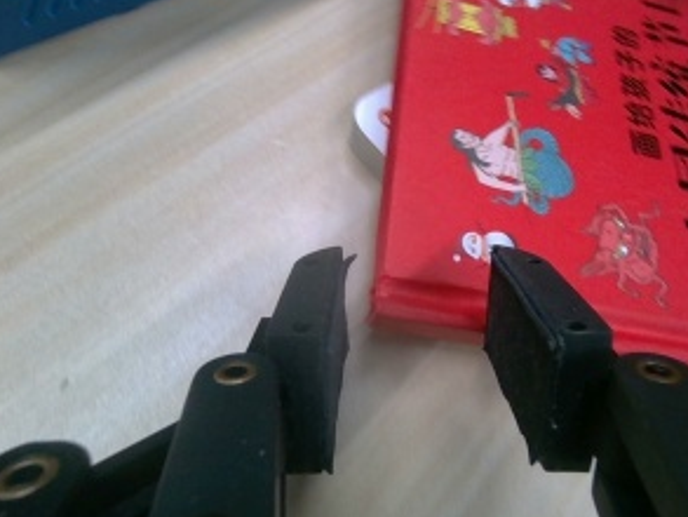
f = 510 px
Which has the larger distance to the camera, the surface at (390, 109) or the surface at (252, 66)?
the surface at (252, 66)
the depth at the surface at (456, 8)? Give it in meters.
0.153 meters.
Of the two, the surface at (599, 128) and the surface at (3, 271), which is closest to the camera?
The surface at (3, 271) is nearer the lens.
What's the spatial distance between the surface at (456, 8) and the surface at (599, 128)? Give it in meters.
Around 0.057 meters, point to point.
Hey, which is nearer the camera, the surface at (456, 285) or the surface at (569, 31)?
The surface at (456, 285) is closer to the camera.
